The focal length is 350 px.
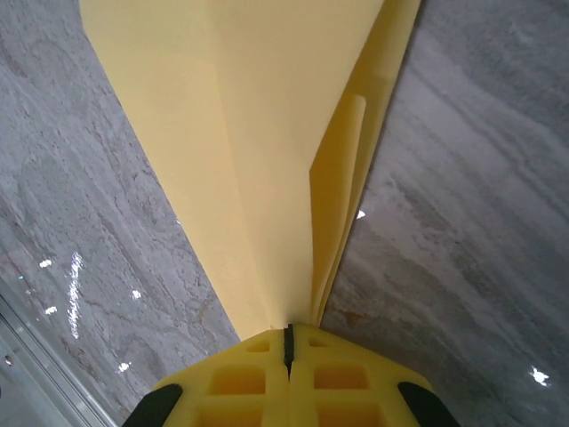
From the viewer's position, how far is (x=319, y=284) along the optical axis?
8.3 cm

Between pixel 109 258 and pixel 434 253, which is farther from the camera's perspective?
pixel 109 258

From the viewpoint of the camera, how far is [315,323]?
0.089 metres

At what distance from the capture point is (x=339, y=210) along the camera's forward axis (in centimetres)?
7.4

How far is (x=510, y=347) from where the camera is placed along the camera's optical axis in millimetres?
64

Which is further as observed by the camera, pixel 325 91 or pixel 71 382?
pixel 71 382

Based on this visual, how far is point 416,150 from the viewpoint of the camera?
2.45 inches

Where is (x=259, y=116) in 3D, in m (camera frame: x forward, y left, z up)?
(0.075, 0.006, 0.021)

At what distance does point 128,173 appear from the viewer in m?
0.114

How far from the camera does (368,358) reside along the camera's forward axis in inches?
2.83

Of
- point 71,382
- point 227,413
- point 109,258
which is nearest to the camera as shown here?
point 227,413

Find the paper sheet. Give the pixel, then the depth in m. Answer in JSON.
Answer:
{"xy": [266, 132], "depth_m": 0.076}

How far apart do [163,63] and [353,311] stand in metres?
0.076

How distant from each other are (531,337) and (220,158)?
74mm

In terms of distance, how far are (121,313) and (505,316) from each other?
14.5 cm

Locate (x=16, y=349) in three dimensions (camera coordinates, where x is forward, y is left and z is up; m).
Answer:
(0.279, 0.219, -0.110)

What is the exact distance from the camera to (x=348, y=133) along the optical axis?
6.7cm
